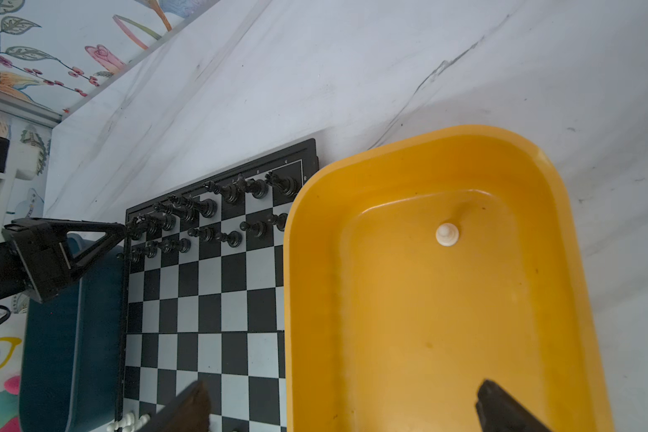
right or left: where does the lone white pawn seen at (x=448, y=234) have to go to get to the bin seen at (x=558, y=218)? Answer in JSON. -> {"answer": "right"}
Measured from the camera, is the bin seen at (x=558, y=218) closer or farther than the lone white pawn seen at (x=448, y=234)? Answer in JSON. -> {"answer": "closer"}
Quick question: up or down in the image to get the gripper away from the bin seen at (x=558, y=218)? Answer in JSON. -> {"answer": "down"}
